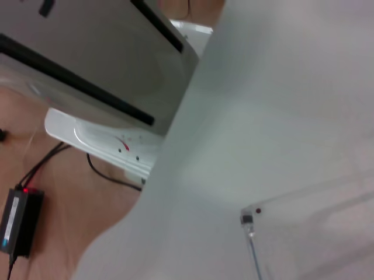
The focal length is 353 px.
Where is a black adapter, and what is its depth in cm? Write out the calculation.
Position in the image: (17, 225)
Edges: (11, 255), (27, 188)
Span in the image = √((27 − 11)² + (255 − 188)²) = 69 px
True span ≈ 21.0 cm
Distance = focal length × true span / span in the image = 353 × 21.0 / 69 = 107.4 cm
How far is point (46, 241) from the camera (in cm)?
113.8
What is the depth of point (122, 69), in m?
0.520
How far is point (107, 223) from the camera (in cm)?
106.8
